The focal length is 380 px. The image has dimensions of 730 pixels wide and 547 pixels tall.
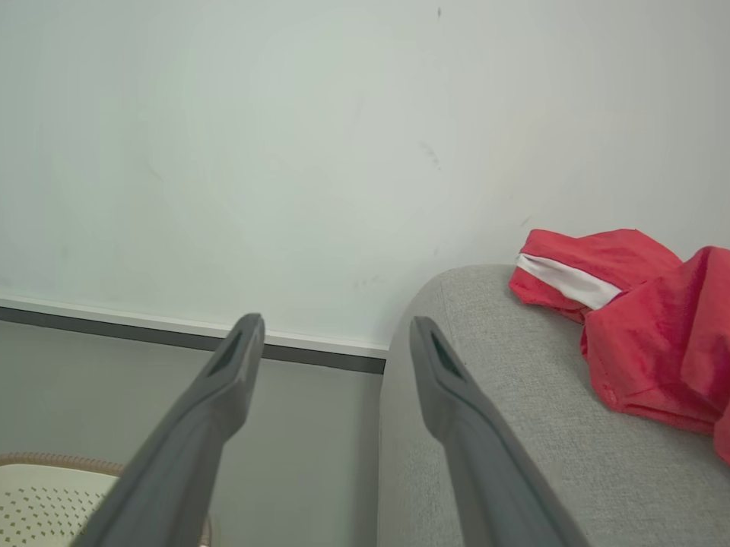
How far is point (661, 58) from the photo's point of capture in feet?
1.533

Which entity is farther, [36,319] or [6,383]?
[36,319]

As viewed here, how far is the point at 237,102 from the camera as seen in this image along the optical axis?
51.7 centimetres

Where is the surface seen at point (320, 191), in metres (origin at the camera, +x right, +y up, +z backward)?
(-0.070, 0.126, -0.572)

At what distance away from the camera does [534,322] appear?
0.342 meters

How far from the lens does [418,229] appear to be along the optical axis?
1.948 feet

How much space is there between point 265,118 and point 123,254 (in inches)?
14.45

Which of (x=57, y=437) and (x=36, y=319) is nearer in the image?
(x=57, y=437)

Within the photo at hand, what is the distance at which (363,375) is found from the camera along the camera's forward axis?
28.93 inches

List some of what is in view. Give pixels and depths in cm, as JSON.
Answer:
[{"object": "grey seat", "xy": [525, 425], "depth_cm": 25.1}, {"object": "red clothing", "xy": [676, 335], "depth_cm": 23.5}]

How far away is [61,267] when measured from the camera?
66.2cm

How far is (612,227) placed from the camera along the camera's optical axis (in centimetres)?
57.5

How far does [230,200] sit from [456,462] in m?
0.584

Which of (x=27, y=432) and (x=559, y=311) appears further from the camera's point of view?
(x=27, y=432)

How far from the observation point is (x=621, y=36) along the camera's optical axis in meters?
0.460

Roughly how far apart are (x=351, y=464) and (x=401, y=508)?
1.016 feet

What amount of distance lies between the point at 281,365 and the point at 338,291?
0.693 ft

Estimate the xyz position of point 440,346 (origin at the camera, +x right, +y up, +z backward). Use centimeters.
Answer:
(1.9, -1.9, -9.4)
